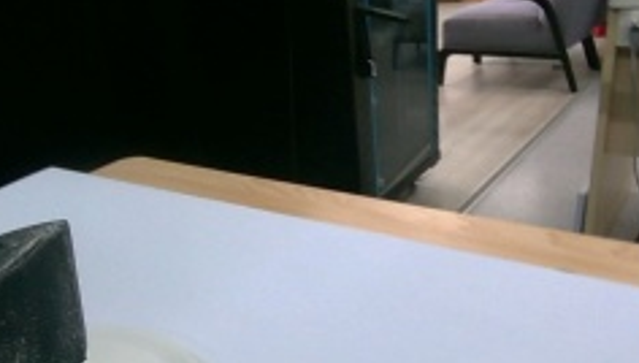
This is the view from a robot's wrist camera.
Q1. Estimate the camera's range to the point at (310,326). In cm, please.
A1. 35.9

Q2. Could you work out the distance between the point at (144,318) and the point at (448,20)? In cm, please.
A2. 312.9

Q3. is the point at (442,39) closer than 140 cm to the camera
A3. no

